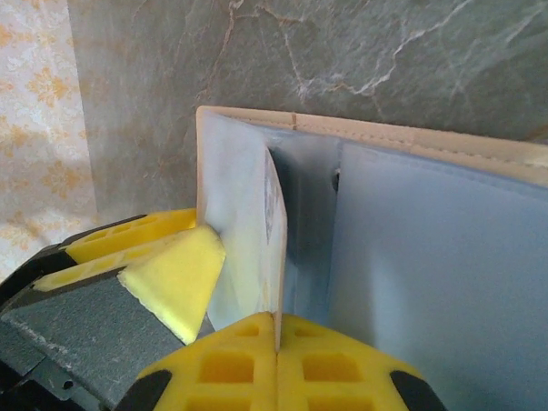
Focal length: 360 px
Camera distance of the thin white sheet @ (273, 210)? 0.101 meters
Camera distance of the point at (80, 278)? 0.116 meters
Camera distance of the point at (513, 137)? 0.062 meters
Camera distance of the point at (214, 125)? 0.136 meters
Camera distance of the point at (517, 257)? 0.059 meters
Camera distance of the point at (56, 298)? 0.108 meters
